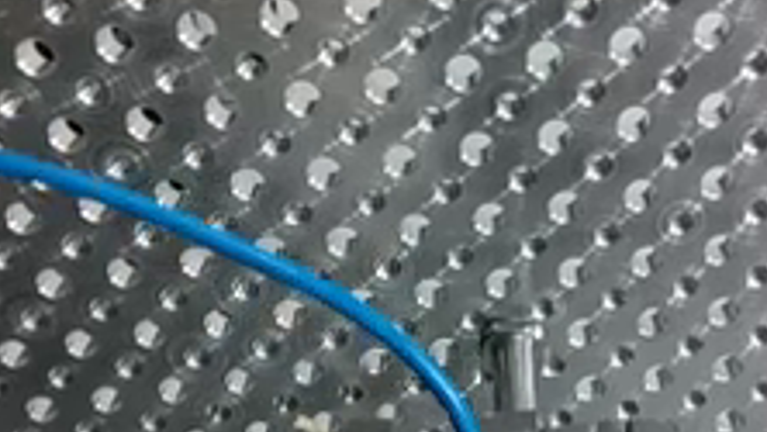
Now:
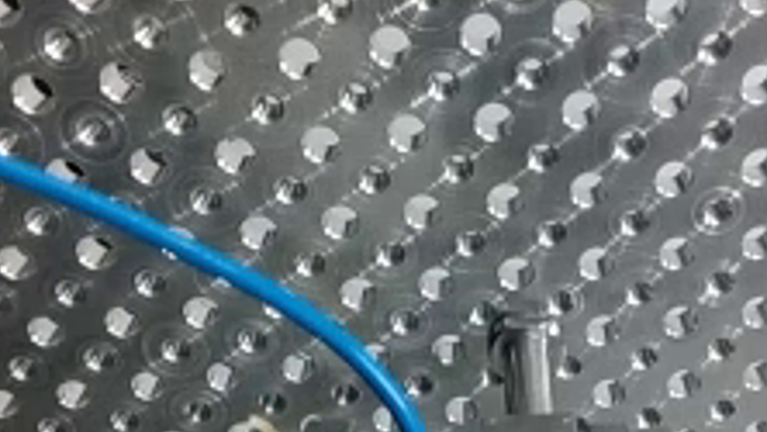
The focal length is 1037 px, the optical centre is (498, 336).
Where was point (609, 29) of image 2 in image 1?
[577, 65]
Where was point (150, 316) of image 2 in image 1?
[173, 327]
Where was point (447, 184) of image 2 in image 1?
[437, 205]
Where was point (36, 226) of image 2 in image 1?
[68, 250]
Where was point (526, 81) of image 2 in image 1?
[505, 112]
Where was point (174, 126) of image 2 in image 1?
[193, 160]
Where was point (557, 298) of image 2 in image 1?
[541, 304]
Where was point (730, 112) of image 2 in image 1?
[689, 134]
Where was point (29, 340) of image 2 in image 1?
[66, 351]
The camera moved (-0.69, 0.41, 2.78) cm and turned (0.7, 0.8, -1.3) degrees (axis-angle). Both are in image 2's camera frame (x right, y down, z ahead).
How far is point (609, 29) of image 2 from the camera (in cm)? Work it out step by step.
Match in image 1: (577, 65)
Lens distortion: small
Without the rotation = (577, 65) rotated by (-0.7, -0.8, 1.3) degrees = (568, 80)
Shift in y = 80 − 29 = 51 px
Pixels from centre = 80 − 336 = -256 px
Depth = (focal length × move down − pixels from centre × move ahead) / shift = (1037 × 0.41 − (-256) × 2.78) / 51 = (425.17 − (-711.68)) / 51 = 1136.85 / 51 = 22.3 cm
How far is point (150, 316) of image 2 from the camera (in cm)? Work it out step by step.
Match in image 1: (173, 327)
Lens distortion: small
Without the rotation = (173, 327) rotated by (-0.7, -0.8, 1.3) degrees = (157, 332)
Shift in y = 332 − 316 = 16 px
Pixels from centre = 332 − 336 = -4 px
Depth = (focal length × move down − pixels from centre × move ahead) / shift = (1037 × 0.41 − (-4) × 2.78) / 16 = (425.17 − (-11.12)) / 16 = 436.29 / 16 = 27.3 cm
